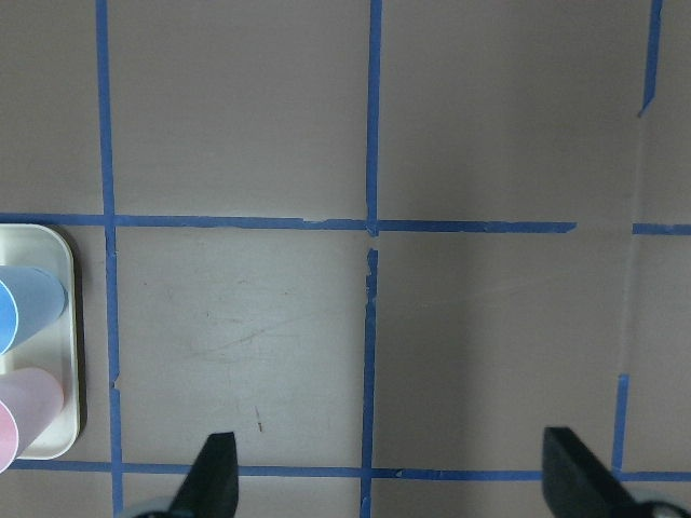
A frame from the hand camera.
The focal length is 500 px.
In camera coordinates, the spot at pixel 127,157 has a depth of 453 millimeters.
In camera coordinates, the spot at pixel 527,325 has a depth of 469 millimeters.
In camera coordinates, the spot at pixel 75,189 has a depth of 456 millimeters.
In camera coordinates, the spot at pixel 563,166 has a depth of 452 millimeters.
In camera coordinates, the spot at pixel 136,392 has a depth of 478 millimeters.
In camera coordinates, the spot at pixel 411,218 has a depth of 458 millimeters.
